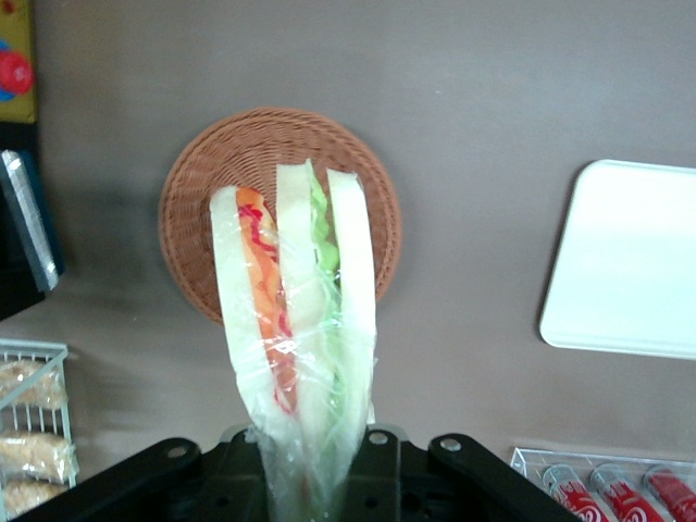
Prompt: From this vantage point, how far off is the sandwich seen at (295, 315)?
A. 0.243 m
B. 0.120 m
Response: B

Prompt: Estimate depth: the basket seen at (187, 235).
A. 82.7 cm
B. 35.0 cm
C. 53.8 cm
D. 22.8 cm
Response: C

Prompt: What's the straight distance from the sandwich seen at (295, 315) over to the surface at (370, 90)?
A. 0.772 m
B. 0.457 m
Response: B

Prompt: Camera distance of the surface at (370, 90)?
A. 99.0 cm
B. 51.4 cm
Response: B

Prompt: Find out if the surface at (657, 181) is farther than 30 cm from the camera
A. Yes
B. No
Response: A

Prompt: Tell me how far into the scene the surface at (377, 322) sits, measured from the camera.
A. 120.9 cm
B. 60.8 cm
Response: B

